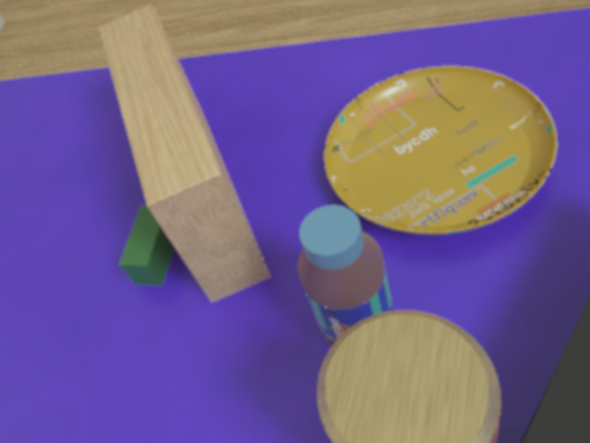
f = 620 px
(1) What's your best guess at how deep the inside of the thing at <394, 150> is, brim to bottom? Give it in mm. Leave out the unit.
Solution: 14
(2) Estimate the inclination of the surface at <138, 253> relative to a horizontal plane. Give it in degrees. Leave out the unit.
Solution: 0
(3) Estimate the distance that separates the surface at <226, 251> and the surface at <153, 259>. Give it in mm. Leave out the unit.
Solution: 67
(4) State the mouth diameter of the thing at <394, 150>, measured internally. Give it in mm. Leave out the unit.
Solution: 149
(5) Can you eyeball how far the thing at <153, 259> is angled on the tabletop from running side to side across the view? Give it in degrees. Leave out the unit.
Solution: 81
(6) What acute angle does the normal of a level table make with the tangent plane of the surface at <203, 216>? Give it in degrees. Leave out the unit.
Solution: 0
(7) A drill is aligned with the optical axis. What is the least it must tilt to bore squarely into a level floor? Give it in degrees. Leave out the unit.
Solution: 38
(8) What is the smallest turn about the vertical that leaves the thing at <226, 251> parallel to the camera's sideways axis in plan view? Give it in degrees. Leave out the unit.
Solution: 69
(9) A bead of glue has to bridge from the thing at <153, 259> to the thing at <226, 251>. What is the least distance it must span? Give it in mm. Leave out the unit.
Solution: 4
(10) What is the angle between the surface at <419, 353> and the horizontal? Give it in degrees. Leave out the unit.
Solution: 0
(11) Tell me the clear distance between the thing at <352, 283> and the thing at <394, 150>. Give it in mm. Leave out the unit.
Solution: 38
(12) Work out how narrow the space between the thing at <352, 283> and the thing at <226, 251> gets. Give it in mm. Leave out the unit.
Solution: 45
